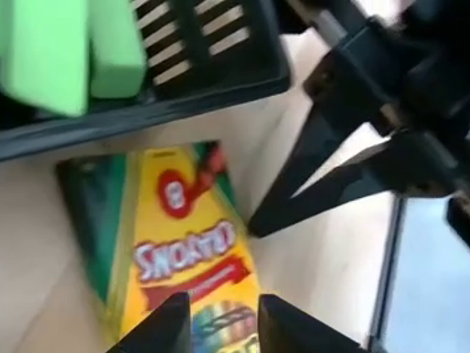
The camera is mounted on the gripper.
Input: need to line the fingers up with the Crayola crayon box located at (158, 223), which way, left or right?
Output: Left.
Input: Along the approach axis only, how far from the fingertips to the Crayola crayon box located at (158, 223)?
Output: Roughly 4.2 cm.
